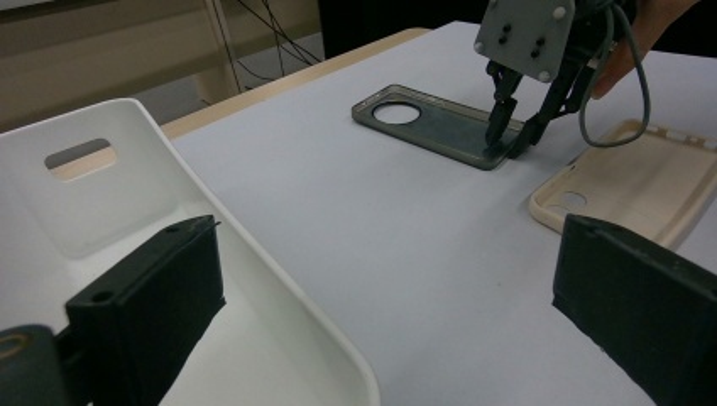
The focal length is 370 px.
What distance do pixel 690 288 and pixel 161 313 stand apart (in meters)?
0.093

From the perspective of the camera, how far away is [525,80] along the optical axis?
0.437 metres

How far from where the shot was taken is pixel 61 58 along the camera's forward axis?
1.269 metres

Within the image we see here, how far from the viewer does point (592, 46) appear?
23.7 cm

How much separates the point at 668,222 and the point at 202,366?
0.311 metres

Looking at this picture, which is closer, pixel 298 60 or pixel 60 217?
pixel 60 217

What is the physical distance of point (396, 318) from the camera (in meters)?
0.213

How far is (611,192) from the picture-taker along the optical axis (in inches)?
10.87

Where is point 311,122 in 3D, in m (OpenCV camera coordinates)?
(-0.051, -0.089, 0.407)

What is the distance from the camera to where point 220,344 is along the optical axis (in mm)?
208

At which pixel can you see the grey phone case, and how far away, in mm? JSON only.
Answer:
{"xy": [440, 127], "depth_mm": 365}

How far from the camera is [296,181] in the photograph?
0.325 meters

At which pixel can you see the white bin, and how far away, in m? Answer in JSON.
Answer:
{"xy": [127, 185], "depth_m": 0.278}

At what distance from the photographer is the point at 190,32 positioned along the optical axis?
147.6 centimetres

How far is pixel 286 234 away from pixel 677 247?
10.36 inches

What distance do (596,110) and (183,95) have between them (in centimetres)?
231.6

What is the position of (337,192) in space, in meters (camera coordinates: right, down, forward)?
(-0.018, -0.010, 0.309)

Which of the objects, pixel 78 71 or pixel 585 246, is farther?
pixel 78 71

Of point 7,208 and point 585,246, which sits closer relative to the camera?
point 585,246
